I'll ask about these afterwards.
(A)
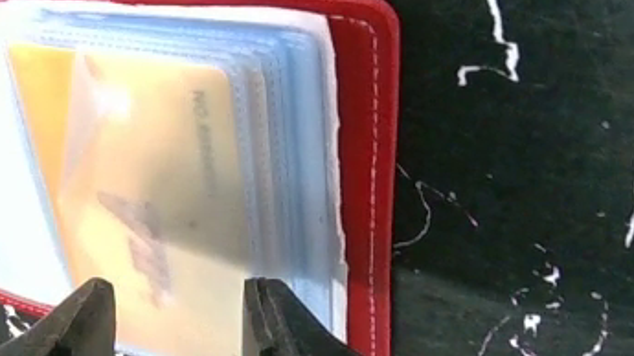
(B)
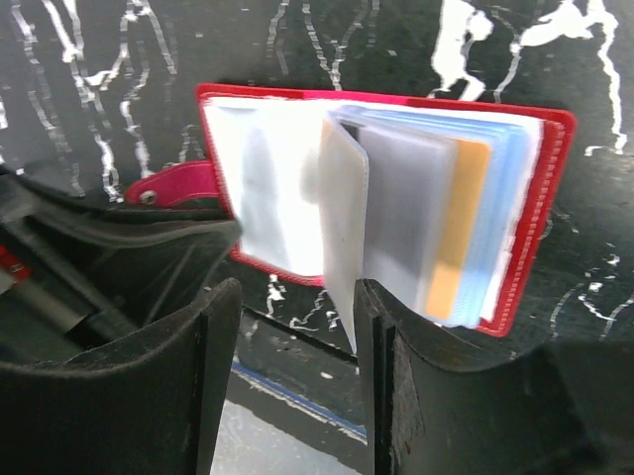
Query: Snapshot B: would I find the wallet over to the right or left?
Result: right
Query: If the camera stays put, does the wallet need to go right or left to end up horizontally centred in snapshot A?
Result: right
